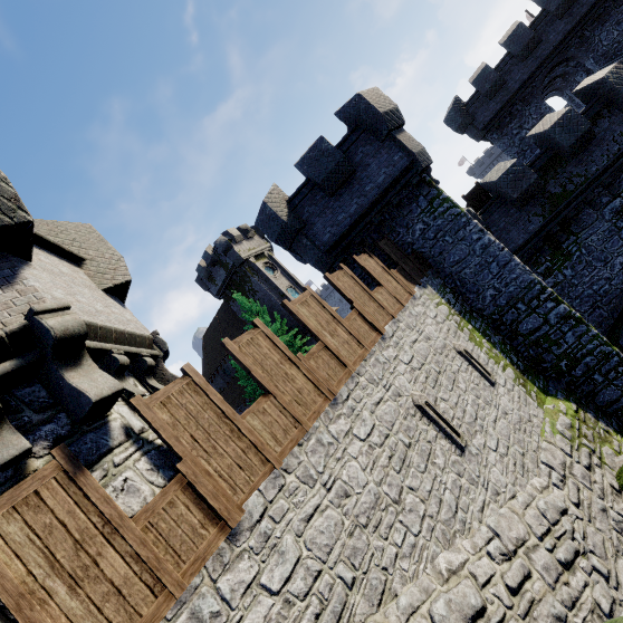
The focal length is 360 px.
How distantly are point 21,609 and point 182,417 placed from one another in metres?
2.48

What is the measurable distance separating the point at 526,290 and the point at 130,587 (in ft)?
47.9

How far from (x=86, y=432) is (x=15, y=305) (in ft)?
6.15

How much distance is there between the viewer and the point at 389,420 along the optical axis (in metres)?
7.50

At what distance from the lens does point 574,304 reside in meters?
18.2

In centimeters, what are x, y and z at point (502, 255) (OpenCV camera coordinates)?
(717, -209, 1378)

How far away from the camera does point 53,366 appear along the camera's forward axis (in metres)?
4.30

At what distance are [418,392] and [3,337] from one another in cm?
782

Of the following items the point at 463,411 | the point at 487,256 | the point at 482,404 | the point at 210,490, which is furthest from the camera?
the point at 487,256

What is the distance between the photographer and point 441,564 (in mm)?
5907

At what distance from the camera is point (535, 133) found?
58.6 feet

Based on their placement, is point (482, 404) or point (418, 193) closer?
point (482, 404)

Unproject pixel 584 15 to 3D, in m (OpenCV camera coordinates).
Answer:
(16.37, -17.76, 22.85)

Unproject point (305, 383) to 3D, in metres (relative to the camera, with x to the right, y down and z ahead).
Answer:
(-0.13, 1.40, 6.85)

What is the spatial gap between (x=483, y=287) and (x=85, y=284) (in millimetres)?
13038

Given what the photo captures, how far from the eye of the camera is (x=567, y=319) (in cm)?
1347

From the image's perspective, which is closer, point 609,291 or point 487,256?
point 487,256

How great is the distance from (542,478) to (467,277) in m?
7.36

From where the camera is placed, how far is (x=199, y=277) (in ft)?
140

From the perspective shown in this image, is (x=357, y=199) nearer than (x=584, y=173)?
Yes

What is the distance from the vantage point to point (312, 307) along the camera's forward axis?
8.48 m

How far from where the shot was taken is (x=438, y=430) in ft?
26.8

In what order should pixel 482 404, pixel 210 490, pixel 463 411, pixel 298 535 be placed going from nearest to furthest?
pixel 210 490 → pixel 298 535 → pixel 463 411 → pixel 482 404
